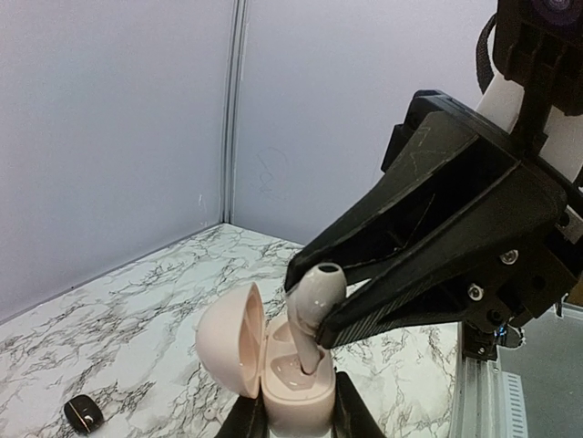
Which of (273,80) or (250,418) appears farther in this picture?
(273,80)

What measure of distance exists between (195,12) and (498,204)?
870mm

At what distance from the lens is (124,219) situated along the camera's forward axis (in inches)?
25.57

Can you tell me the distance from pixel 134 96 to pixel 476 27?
80.4cm

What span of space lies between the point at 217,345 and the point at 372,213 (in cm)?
5.3

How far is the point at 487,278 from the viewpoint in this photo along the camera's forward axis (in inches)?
3.85

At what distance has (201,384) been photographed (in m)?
0.37

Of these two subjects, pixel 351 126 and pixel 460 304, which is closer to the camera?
pixel 460 304

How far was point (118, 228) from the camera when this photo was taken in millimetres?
639

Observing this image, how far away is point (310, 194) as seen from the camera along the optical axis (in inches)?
33.81

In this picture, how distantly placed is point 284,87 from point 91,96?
50.8 centimetres

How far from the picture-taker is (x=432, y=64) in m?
0.61

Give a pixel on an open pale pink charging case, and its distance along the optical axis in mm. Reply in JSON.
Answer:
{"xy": [290, 388], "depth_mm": 71}

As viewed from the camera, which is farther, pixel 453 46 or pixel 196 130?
pixel 196 130

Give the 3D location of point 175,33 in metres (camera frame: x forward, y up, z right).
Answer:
(0.626, 0.479, -0.305)

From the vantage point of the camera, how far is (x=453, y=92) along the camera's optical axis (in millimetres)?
609

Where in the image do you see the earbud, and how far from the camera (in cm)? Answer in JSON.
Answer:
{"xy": [314, 297], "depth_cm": 7.1}

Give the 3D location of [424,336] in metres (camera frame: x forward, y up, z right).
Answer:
(0.495, -0.199, 0.227)

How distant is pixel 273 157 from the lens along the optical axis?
2.888 feet
